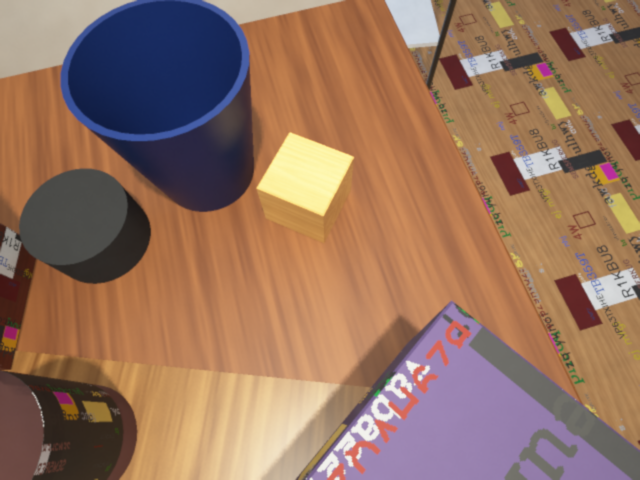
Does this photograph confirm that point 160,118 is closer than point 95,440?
No

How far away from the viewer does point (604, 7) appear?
1.46 m

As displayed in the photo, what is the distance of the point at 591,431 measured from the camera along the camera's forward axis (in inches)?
4.67

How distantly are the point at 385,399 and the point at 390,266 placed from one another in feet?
0.37

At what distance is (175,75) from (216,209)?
0.238ft

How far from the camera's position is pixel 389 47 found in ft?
0.95

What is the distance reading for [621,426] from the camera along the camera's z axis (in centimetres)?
97.4

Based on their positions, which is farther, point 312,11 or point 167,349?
point 312,11

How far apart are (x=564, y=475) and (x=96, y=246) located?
0.20m

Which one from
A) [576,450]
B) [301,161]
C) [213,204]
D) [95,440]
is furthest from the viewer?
[213,204]

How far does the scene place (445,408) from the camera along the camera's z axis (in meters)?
0.12

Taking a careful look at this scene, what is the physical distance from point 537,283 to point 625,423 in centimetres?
35.3

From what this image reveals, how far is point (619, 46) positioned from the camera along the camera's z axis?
1.40 m

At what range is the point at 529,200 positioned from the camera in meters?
1.19

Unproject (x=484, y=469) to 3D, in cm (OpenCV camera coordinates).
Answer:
(4.4, 6.1, 11.6)

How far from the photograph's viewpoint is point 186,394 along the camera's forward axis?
208 mm

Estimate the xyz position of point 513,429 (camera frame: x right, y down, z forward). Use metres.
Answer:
(0.053, 0.052, 0.119)
